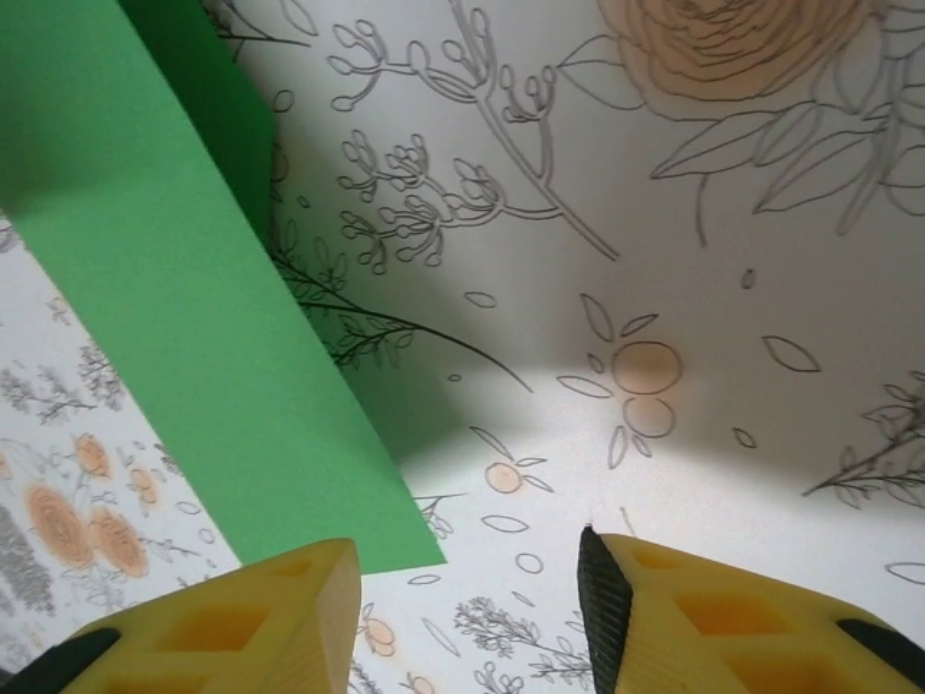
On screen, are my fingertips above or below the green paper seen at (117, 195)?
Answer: Below.
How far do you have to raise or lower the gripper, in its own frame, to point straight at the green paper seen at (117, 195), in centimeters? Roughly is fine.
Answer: 5cm up.
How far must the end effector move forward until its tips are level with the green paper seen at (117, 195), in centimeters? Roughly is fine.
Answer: 6cm.
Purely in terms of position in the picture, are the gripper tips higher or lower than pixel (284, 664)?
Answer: Higher.
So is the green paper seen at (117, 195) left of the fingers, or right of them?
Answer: Left.
